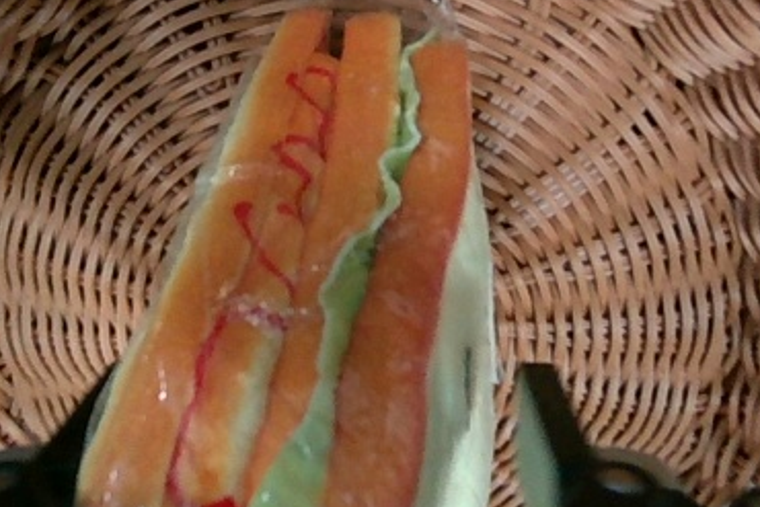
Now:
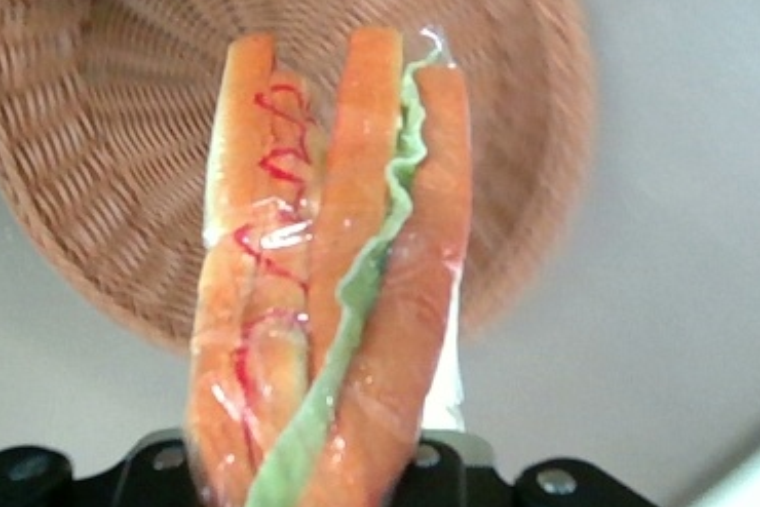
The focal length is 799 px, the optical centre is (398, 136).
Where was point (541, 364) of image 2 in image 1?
out of view
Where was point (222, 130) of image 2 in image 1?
moved
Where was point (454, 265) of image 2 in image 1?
moved
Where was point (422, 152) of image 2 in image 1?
moved
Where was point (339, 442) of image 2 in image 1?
moved
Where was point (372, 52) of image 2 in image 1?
moved
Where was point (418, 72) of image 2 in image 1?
moved
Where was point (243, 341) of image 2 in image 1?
moved
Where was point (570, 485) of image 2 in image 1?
on the gripper
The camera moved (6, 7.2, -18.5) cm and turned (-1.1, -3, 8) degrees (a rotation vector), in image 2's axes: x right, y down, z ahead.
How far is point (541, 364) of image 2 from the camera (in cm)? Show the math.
Same point in image 1: out of view, so can't triangulate
Depth ≈ 46.9 cm
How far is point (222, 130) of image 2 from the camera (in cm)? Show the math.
Same point in image 1: it moved, so can't triangulate
Depth ≈ 15.7 cm
